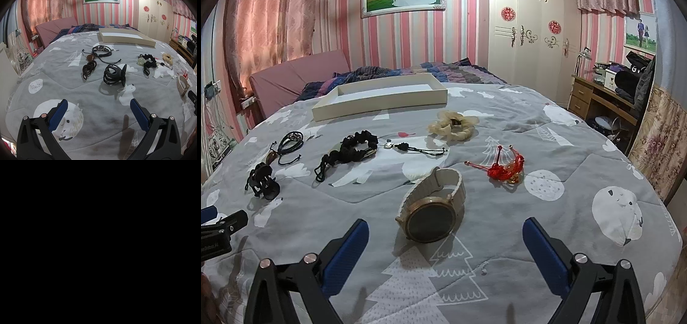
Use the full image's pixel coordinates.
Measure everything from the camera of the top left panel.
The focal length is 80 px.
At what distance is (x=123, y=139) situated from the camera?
0.279 ft

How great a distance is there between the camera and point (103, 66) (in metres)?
0.210

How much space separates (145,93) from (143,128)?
103 millimetres

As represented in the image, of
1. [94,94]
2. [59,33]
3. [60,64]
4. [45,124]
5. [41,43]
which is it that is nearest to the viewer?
[45,124]

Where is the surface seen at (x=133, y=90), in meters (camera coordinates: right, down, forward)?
(0.077, 0.026, 0.152)

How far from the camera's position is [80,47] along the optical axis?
30.6 cm

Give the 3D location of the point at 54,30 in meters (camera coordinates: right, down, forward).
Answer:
(-1.049, -1.141, 1.319)

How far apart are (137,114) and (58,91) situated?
0.531 ft

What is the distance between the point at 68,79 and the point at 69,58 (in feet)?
0.336

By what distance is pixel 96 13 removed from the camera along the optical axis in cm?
209.6

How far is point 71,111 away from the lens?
12.4 cm

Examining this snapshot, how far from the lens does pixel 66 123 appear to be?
10.7 cm

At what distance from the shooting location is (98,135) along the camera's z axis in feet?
0.308

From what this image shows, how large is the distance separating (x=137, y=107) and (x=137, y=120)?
0.018 m

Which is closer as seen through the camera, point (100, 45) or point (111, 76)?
point (111, 76)

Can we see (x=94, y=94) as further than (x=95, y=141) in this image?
Yes

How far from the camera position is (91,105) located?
132 mm
